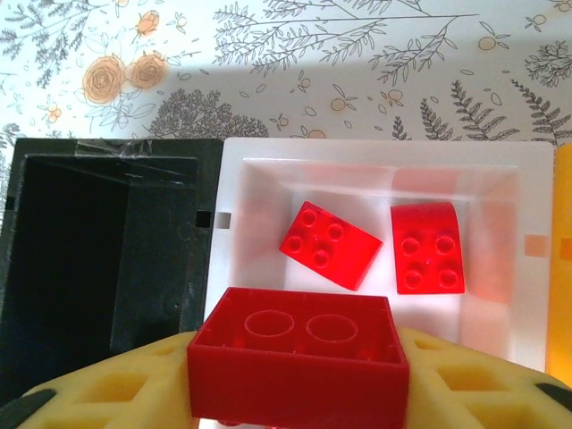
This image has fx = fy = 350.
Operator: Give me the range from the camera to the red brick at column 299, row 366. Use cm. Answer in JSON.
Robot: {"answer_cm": 7.1}
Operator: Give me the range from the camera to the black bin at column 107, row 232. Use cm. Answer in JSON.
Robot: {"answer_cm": 23.2}
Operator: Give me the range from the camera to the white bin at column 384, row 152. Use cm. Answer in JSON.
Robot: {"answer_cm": 13.0}
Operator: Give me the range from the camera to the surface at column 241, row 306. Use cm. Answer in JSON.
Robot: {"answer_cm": 8.9}
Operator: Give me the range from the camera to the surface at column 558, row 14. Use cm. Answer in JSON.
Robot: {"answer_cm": 18.7}
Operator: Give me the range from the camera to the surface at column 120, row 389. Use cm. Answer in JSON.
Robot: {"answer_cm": 7.2}
